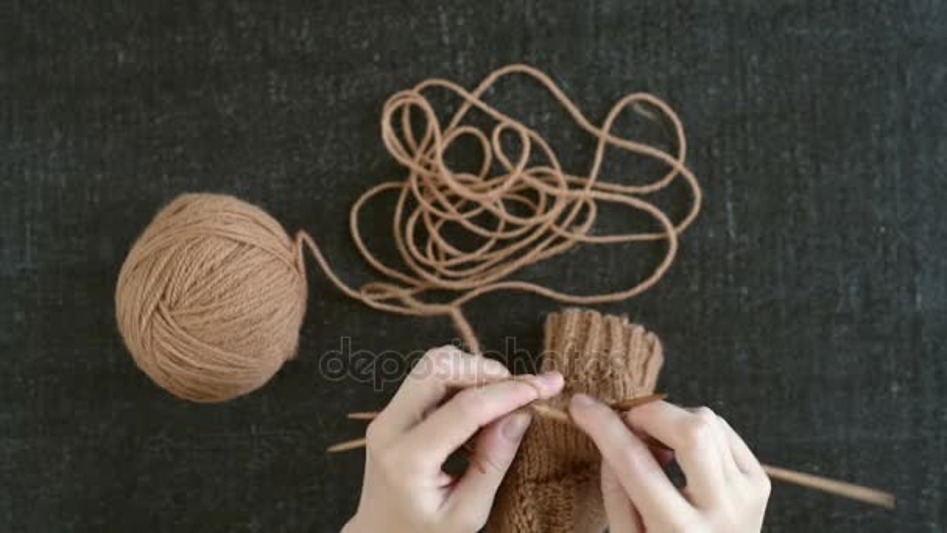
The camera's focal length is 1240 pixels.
Input: Tell me if the ball of yarn at 211,298 is beyond 200 millimeters from the camera. Write 1 for yes and 0 for no.
Output: 1
Input: is the surface at 742,271 further away than 2000 millimeters from cam
Write 1 for yes and 0 for no.
Output: 0
Input: What distance is the surface at 720,27 from the camera at? Reply in plain English.
Output: The camera is separated from the surface at 720,27 by 614 millimeters.
Input: How far does the camera sit from the surface at 450,180? Reply in plain English.
Output: In this image, the depth of the surface at 450,180 is roughly 608 millimeters.
Input: depth from camera for the surface at 916,25
Reply in plain English.
Output: The depth of the surface at 916,25 is 613 millimeters.
Input: What is the direct line distance between the ball of yarn at 211,298 and the surface at 916,25? Reply in plain English.
Output: The ball of yarn at 211,298 and the surface at 916,25 sit about 366 millimeters from each other.
